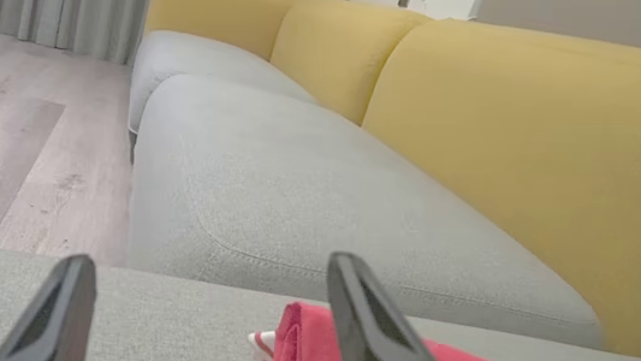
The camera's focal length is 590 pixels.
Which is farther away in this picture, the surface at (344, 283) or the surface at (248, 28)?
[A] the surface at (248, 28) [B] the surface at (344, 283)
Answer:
[A] the surface at (248, 28)
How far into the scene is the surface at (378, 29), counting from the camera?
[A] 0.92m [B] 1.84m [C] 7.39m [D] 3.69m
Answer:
[B] 1.84m
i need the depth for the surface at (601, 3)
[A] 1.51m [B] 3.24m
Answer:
[A] 1.51m
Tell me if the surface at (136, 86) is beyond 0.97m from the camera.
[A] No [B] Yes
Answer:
[B] Yes
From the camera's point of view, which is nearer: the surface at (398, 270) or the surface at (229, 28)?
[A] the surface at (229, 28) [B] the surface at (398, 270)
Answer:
[B] the surface at (398, 270)
